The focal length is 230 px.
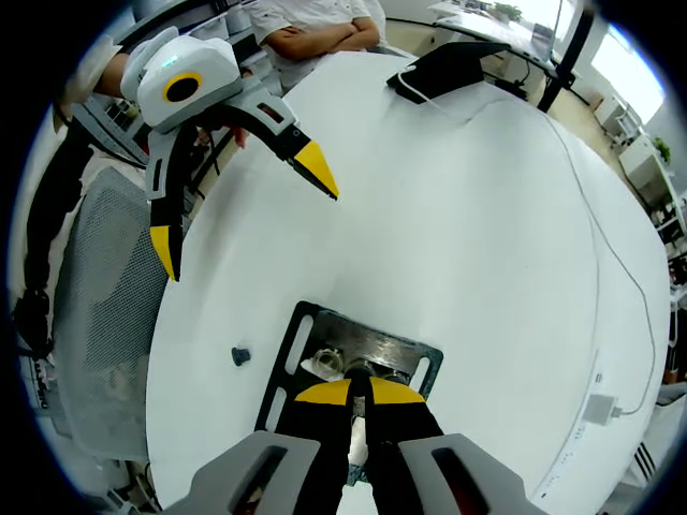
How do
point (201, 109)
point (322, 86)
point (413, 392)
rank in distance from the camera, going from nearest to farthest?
point (413, 392)
point (201, 109)
point (322, 86)

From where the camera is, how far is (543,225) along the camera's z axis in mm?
205

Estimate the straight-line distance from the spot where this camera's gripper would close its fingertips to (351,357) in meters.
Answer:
0.021

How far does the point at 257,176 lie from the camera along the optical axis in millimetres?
239

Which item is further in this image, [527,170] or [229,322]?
[527,170]

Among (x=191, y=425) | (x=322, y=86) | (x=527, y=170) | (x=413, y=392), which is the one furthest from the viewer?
(x=322, y=86)

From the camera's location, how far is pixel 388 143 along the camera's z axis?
0.785 ft

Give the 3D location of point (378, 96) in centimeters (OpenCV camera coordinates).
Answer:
(3.4, -26.7, 26.6)

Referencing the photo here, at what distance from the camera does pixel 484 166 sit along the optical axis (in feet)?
0.743

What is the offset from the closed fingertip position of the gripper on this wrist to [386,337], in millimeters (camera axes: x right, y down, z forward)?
(17, -18, 24)

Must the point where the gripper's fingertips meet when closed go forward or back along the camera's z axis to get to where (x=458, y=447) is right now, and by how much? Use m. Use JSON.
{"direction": "back", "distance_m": 0.079}

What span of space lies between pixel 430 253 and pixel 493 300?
0.257 ft

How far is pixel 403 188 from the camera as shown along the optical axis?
0.223 metres

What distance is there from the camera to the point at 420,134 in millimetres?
241

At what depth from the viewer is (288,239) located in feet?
0.708

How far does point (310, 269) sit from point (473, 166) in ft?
0.733

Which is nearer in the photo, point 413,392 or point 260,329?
point 413,392

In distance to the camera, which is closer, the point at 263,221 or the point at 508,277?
the point at 508,277

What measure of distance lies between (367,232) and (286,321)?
0.112 m

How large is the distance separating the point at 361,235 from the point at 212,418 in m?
0.258

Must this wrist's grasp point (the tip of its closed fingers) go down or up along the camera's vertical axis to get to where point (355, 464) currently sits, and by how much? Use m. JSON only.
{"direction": "down", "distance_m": 0.097}

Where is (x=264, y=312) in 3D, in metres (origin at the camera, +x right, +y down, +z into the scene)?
(-0.086, 0.038, 0.200)

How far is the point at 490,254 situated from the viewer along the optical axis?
201 millimetres

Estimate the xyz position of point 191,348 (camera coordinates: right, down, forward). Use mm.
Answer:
(-182, 84, 195)

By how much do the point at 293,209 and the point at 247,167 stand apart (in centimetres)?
10.2

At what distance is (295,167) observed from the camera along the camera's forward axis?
0.161 meters
